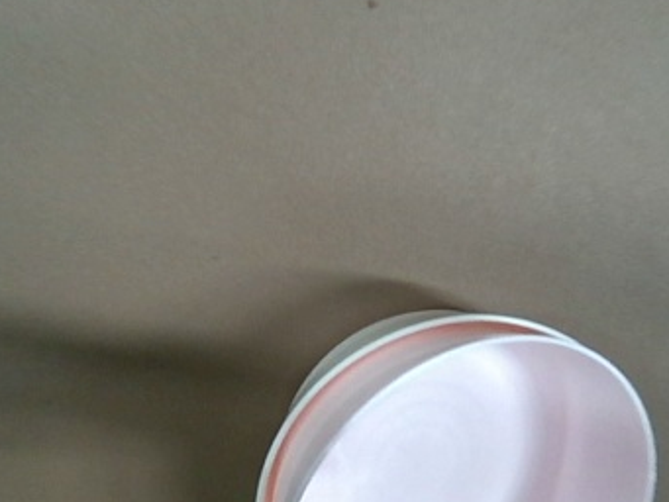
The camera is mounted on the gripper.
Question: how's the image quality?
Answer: Dim, soft and a bit grainy

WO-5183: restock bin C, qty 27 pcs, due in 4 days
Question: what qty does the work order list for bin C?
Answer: 27 pcs

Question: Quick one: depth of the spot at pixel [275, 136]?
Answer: It's roughly 22.1 centimeters from the lens.

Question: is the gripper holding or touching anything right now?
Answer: No gripper fingers are visible in the frame, so I can't see it holding or touching anything.

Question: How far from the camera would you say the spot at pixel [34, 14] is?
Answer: Approximately 20.7 centimeters.

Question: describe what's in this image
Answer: A few nested round bowls or cups, pale pink and white with an orange-pink one between, sit at the lower right on a plain brownish-grey surface.

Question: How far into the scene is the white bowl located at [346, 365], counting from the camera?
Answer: Roughly 20.8 centimeters from the viewpoint.

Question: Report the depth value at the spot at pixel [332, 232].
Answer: About 22.8 centimeters from the camera.

